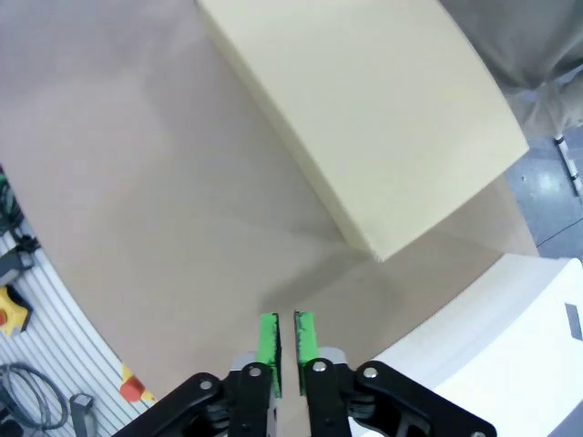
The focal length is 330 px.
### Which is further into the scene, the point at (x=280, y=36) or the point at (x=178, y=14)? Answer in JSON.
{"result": "point at (x=178, y=14)"}

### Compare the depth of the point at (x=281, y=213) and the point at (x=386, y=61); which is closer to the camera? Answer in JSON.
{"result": "point at (x=386, y=61)"}

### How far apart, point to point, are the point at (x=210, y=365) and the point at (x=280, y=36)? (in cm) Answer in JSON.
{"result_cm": 40.6}

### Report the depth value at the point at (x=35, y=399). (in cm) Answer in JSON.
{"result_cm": 55.5}

